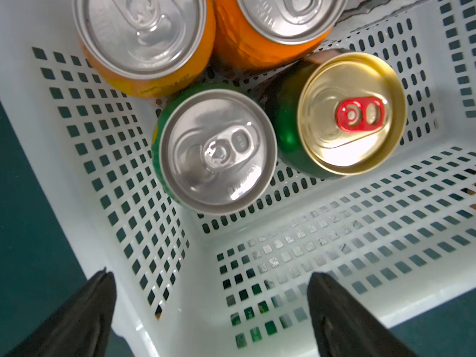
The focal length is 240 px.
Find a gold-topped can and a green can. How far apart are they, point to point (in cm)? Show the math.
Gold-topped can: pixel (334, 102), depth ≈ 11.0 cm
Green can: pixel (214, 143), depth ≈ 10.7 cm
Difference in the image plane ≈ 5.9 cm
Depth difference = 11.0 − 10.7 = 0.3 cm
Total distance = √(difference in the image plane² + depth difference²) = √(5.9² + 0.3²) = 5.9 cm
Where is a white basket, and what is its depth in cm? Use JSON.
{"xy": [409, 239], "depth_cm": 16.6}
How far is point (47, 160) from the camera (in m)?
0.119
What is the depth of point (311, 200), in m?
0.233
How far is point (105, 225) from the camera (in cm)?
13.3
